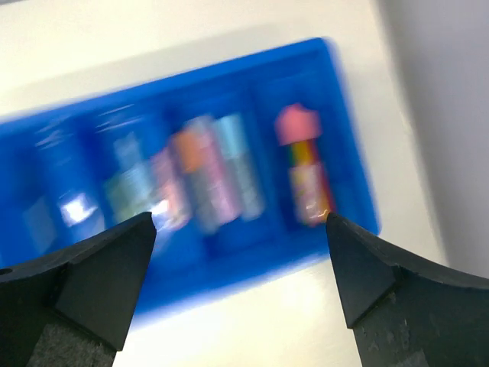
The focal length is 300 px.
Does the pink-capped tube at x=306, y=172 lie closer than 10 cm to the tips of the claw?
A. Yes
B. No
B. No
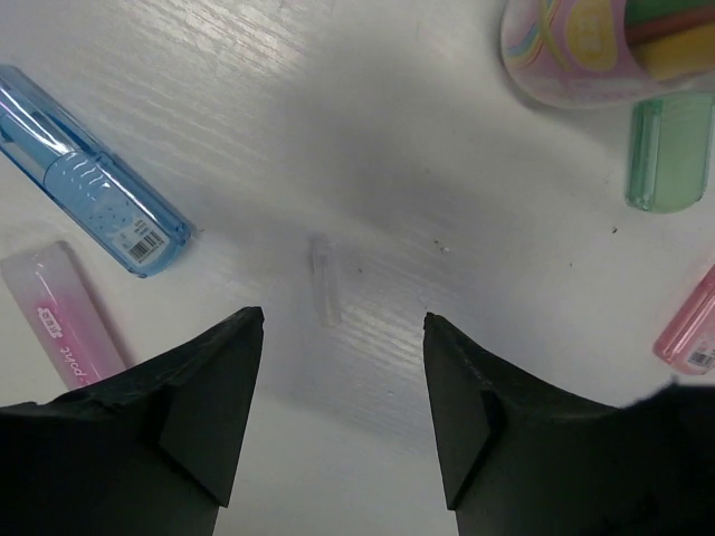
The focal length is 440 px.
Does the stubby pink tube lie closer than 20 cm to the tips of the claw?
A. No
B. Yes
B. Yes
